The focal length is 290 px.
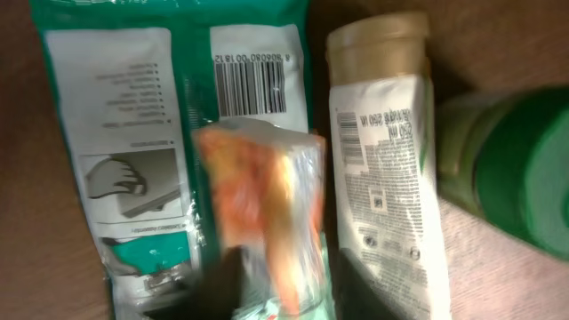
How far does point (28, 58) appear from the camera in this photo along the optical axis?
0.16 metres

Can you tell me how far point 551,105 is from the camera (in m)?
0.10

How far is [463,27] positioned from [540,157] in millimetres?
106

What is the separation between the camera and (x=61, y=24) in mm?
143

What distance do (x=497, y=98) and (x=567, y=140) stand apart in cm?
3.4

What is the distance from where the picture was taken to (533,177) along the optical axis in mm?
97

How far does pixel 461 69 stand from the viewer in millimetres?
169

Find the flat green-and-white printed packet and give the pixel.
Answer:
[124,133]

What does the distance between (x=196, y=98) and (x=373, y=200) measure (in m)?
0.10

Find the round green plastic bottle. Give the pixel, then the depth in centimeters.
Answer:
[507,169], 10.3 centimeters

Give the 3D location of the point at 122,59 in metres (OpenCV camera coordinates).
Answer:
(-0.082, -0.052, 0.147)

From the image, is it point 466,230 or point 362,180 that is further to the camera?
point 466,230

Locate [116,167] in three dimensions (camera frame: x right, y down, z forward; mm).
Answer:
(-88, 5, 153)

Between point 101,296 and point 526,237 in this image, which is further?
point 101,296

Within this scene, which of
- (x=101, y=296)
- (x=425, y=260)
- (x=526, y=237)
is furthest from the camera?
(x=101, y=296)

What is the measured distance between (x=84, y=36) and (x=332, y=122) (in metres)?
0.13

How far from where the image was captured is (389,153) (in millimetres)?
129

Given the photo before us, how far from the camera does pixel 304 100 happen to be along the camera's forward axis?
159 mm

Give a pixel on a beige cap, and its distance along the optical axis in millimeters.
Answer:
(378, 49), 123 millimeters

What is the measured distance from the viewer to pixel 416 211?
0.13 metres
